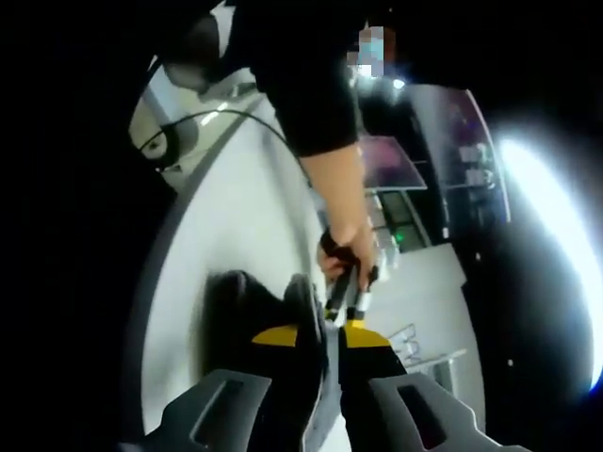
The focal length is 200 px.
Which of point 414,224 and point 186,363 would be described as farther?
point 414,224

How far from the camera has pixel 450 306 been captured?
2294mm

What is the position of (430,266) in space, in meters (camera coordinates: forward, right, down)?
(2.674, 1.785, 0.499)

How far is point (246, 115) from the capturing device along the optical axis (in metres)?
0.22

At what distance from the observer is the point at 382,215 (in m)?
4.19

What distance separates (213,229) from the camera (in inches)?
5.11

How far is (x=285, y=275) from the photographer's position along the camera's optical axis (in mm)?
264

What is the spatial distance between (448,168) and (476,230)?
247 mm

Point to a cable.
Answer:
(235, 111)

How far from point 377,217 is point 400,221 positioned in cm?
53.2

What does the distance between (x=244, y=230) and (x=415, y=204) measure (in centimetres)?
440.5

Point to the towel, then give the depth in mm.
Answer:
(236, 301), 111 mm

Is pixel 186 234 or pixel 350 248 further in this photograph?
pixel 350 248

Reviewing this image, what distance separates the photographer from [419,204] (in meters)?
3.86

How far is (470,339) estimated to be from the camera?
6.364ft

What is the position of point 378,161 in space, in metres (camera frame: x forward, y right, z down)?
(0.643, 0.226, -0.256)

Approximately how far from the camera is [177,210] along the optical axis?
10.6cm

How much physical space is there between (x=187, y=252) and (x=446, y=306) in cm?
317.1

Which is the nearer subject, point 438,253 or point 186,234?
point 186,234
